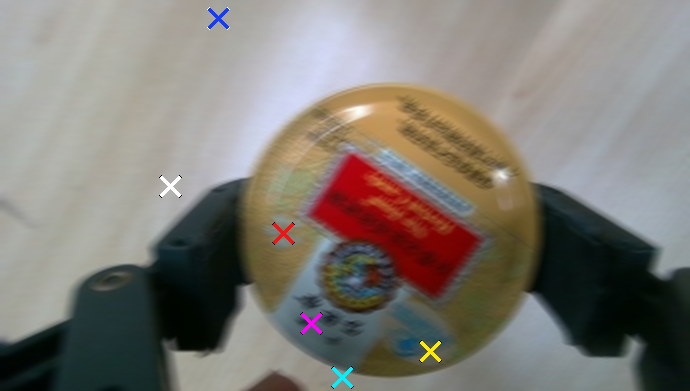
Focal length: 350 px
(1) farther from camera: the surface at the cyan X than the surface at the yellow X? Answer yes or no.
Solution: yes
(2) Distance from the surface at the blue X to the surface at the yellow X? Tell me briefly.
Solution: 0.173 m or so.
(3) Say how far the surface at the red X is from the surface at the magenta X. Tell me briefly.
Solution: It's about 0.021 m.
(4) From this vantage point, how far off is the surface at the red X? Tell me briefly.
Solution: It's 0.078 m away.
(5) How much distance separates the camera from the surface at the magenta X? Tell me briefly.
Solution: It's about 0.080 m away.
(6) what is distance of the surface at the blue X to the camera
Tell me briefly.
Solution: The depth is 0.172 m.
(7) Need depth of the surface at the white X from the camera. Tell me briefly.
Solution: About 0.183 m from the camera.
